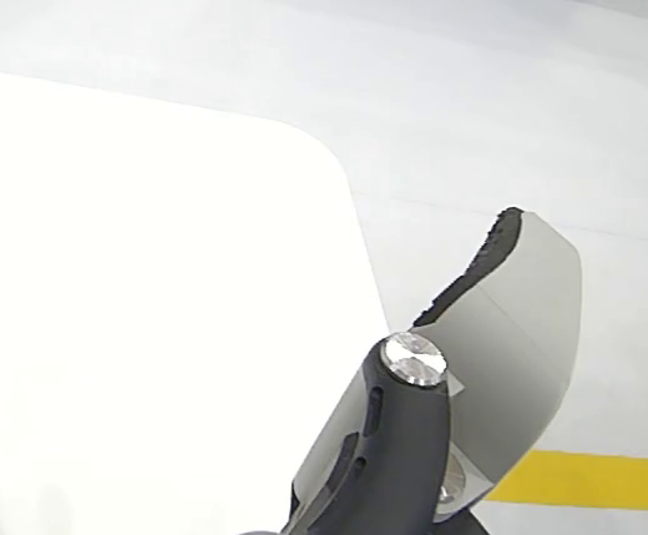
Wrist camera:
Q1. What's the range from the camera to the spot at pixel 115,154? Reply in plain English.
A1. In camera coordinates, the spot at pixel 115,154 has a depth of 37.1 cm.

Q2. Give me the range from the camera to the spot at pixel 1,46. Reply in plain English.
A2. The z-distance from the camera to the spot at pixel 1,46 is 132.8 cm.

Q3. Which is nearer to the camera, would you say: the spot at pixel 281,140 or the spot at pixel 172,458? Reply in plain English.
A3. Of the spot at pixel 281,140 and the spot at pixel 172,458, the shallower in depth is the spot at pixel 172,458.

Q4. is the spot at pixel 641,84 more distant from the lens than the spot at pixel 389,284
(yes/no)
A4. yes

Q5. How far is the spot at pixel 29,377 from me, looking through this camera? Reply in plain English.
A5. Relative to the camera, the spot at pixel 29,377 sits at a depth of 26.6 cm.

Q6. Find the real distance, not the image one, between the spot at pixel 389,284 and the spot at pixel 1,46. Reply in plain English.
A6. The 3D distance between the spot at pixel 389,284 and the spot at pixel 1,46 comes to 109.7 cm.

